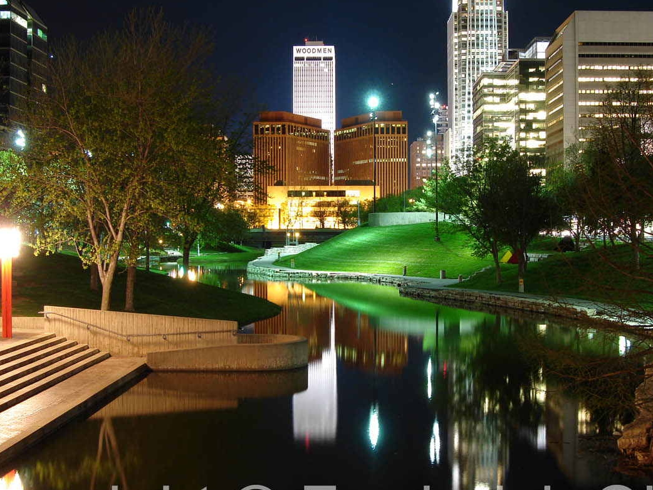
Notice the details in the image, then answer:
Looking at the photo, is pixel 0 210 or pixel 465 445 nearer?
pixel 465 445

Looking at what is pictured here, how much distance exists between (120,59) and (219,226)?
60.3 feet

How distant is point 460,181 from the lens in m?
57.7

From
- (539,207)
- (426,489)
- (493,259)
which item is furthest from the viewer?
(493,259)

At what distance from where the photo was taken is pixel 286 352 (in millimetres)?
20882

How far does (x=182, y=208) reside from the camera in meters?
27.0

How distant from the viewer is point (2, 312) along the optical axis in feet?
72.9

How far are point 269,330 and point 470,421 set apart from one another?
15212mm

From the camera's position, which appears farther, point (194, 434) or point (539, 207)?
point (539, 207)

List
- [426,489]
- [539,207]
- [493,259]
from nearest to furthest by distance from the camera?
[426,489]
[539,207]
[493,259]

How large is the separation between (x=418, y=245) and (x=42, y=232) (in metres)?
45.8

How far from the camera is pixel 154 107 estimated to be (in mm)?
23413

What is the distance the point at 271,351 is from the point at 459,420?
7116mm

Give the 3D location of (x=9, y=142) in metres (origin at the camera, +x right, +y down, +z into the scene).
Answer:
(-29.51, -9.50, 62.21)

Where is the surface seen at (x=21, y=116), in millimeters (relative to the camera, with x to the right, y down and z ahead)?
(-13079, -5513, 28699)

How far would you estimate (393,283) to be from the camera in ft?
186

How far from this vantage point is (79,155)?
22.9 m

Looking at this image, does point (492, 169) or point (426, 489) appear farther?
point (492, 169)

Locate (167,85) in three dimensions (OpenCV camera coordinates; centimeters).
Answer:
(-578, -580, 2412)

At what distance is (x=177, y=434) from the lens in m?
14.2

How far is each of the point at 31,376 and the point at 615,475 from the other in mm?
13769

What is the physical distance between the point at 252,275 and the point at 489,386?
163ft

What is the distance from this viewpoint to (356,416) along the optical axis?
1617cm
